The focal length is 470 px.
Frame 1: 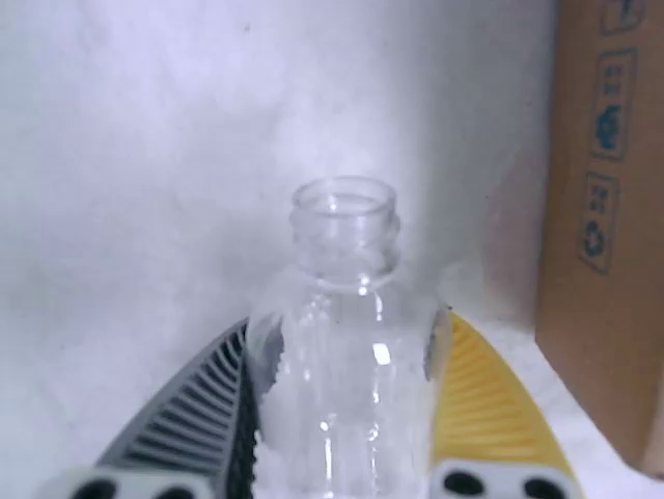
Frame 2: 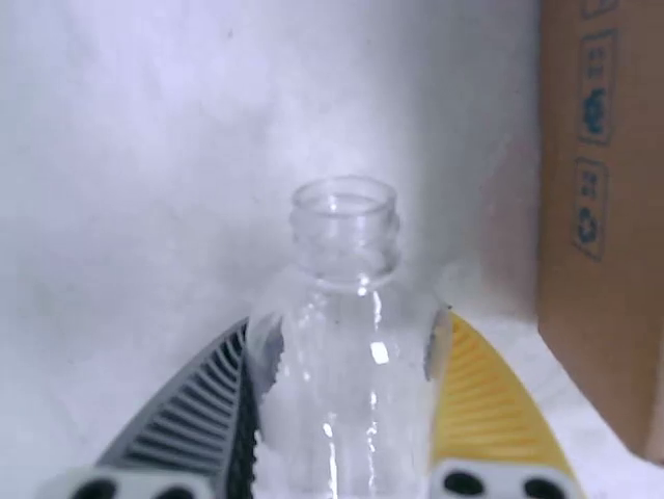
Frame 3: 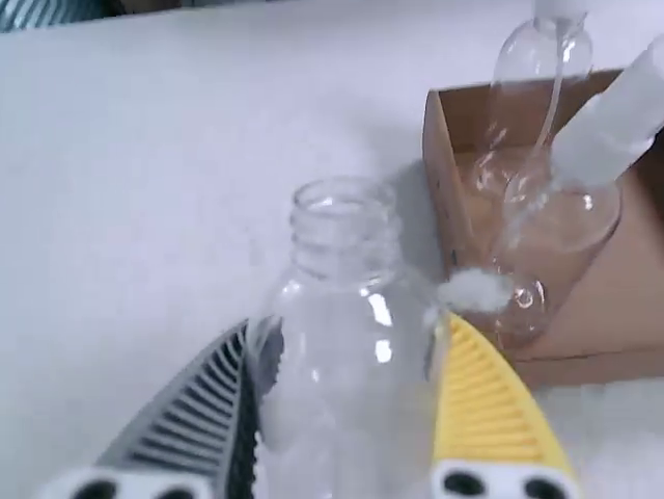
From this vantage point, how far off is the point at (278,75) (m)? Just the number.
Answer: 0.373
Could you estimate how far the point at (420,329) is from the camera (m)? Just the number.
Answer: 0.127
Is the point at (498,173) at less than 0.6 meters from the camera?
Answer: yes
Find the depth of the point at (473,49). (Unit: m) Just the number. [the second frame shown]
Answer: 0.115
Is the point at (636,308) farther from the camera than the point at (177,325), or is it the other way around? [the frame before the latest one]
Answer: point at (177,325)
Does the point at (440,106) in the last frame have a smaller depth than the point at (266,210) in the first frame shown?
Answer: no
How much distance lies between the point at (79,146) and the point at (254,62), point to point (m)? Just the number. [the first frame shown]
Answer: 0.050
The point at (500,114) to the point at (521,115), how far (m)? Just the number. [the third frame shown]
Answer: 0.011
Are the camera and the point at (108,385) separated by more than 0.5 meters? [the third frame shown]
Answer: no
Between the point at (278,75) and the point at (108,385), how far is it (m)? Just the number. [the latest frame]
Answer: 0.256
